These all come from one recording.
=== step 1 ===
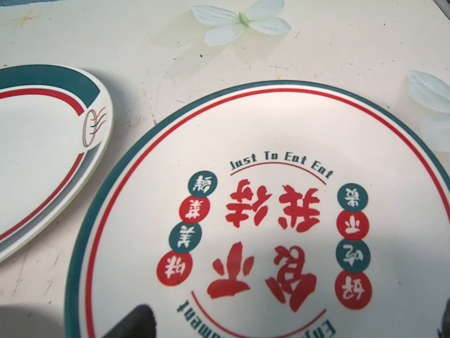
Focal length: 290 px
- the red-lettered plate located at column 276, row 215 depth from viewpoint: 0.180 m
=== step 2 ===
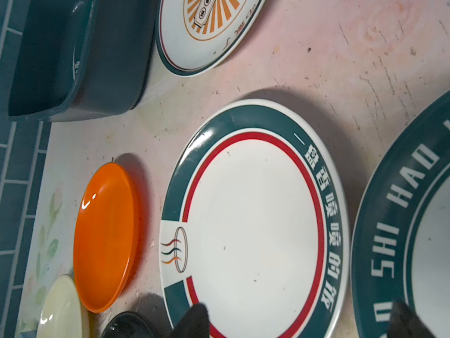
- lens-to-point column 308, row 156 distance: 0.177 m
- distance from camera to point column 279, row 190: 0.207 m
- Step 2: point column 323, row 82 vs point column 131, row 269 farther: point column 131, row 269
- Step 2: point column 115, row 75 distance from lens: 0.351 m
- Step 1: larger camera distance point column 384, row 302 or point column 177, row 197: point column 177, row 197
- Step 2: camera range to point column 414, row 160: 0.125 m
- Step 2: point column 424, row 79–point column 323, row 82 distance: 0.066 m
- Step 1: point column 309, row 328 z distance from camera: 0.143 m
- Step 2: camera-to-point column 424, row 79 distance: 0.136 m
